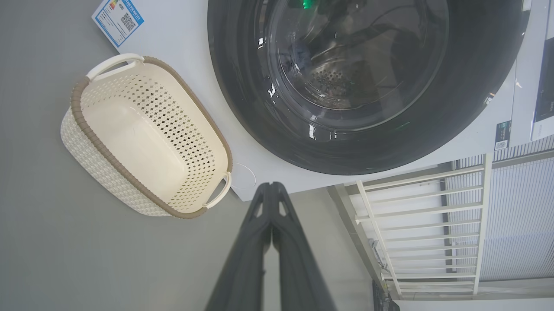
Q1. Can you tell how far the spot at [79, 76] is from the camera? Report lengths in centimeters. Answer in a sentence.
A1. The distance from the camera to the spot at [79, 76] is 37.3 centimetres.

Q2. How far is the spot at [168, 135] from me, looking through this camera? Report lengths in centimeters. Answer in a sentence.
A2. In camera coordinates, the spot at [168, 135] has a depth of 49.5 centimetres.

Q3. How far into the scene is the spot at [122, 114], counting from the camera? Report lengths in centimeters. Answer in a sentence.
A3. Relative to the camera, the spot at [122, 114] sits at a depth of 43.2 centimetres.

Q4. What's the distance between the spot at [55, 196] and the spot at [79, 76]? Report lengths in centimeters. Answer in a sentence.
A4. The distance from the spot at [55, 196] to the spot at [79, 76] is 21.8 centimetres.

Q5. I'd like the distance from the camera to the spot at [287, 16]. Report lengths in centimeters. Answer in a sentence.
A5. The spot at [287, 16] has a depth from the camera of 35.6 centimetres.

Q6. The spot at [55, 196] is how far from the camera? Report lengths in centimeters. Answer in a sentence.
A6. The range from the camera to the spot at [55, 196] is 30.6 centimetres.

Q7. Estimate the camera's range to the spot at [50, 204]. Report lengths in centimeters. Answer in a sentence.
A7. The camera is separated from the spot at [50, 204] by 29.9 centimetres.

